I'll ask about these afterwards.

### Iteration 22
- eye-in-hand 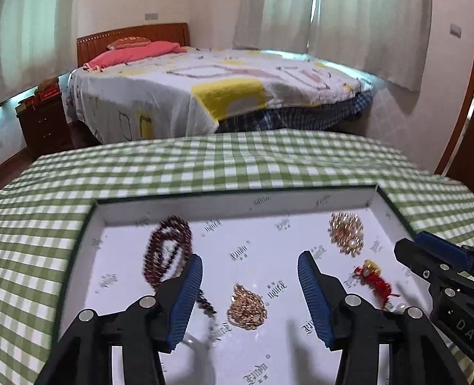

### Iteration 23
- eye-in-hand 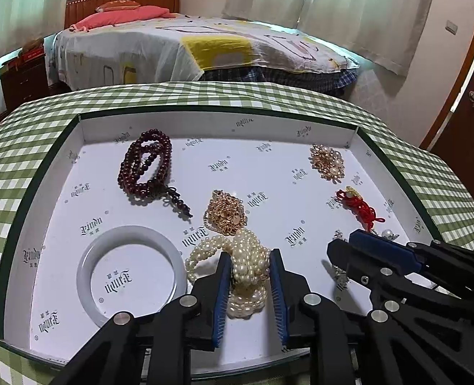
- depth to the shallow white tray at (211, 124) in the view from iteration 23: 22.0 centimetres
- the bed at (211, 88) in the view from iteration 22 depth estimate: 45.7 centimetres
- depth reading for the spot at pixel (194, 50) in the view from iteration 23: 40.7 centimetres
